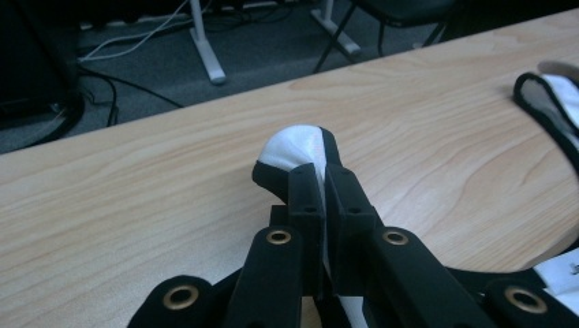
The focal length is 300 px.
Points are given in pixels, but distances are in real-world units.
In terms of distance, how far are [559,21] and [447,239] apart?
0.343m

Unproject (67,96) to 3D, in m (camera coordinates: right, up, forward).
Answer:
(-0.863, 0.265, 1.143)

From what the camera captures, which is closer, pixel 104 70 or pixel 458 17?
pixel 458 17

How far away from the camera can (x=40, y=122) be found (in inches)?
44.76

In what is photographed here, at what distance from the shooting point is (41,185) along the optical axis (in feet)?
0.511

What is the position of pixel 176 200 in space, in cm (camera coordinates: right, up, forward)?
(-5.9, -1.9, 15.5)

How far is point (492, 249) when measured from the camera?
0.147 m

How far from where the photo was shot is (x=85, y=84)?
1324 mm

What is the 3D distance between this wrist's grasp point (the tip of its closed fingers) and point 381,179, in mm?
73

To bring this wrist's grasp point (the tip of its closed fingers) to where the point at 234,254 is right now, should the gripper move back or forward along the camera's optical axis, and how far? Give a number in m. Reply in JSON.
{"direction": "forward", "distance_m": 0.025}

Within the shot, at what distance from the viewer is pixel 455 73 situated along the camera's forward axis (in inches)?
9.77

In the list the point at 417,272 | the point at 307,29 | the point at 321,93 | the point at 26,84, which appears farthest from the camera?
the point at 307,29

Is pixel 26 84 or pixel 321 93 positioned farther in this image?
pixel 26 84

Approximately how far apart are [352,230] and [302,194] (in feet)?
0.059

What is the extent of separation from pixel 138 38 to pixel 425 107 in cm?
175.5

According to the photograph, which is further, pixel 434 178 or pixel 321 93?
pixel 321 93

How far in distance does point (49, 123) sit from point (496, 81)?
1416 mm

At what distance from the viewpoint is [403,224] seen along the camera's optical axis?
153 millimetres

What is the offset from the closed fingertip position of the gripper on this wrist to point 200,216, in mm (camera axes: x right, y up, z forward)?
(-55, -19, 36)

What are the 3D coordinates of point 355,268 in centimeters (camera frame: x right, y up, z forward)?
(1.7, -2.7, 7.6)

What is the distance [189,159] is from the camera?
17.3 cm

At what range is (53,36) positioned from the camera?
1.070 m

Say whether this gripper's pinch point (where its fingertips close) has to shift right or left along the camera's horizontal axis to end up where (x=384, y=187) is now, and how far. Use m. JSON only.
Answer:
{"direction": "right", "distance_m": 0.044}

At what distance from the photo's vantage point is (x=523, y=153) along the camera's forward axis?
0.629ft

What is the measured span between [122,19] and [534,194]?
1.979 m

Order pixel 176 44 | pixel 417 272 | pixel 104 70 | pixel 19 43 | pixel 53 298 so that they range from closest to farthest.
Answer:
pixel 417 272 < pixel 53 298 < pixel 19 43 < pixel 104 70 < pixel 176 44

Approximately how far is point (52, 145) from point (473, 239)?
0.240 metres
